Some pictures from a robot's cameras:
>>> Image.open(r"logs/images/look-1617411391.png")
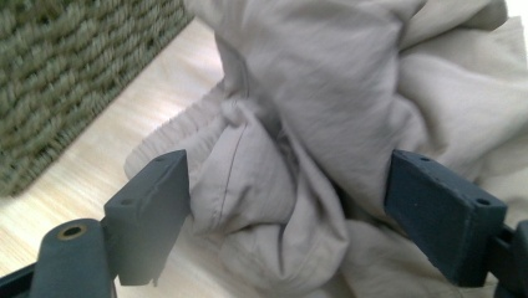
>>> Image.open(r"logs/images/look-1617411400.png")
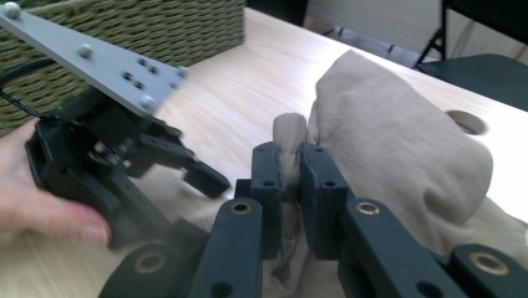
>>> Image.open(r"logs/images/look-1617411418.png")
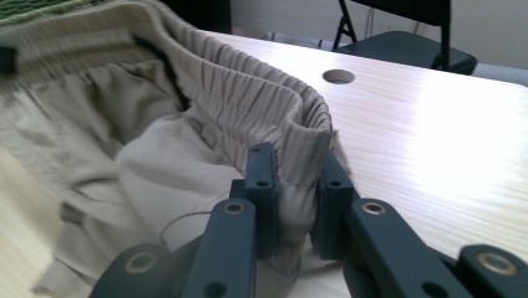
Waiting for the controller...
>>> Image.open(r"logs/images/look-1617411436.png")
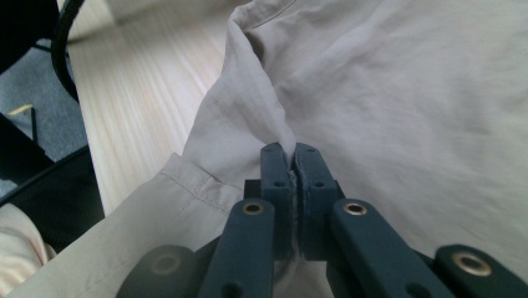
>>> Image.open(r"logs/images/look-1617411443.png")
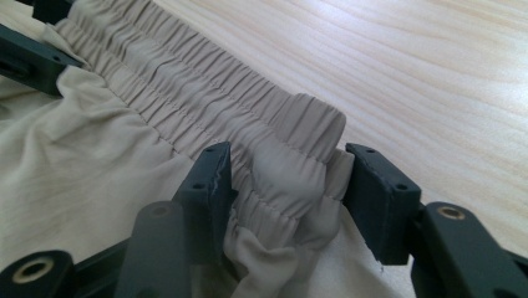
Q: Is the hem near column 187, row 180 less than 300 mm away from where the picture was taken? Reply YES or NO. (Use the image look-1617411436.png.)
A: YES
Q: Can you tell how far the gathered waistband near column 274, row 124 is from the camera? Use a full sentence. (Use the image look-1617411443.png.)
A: The distance between the lens and the gathered waistband near column 274, row 124 is 105 mm.
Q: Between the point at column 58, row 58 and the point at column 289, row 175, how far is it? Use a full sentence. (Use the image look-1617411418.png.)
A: The distance separating the point at column 289, row 175 and the point at column 58, row 58 is roughly 239 mm.
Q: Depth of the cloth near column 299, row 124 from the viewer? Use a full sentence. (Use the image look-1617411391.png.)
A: The depth of the cloth near column 299, row 124 is 94 mm.
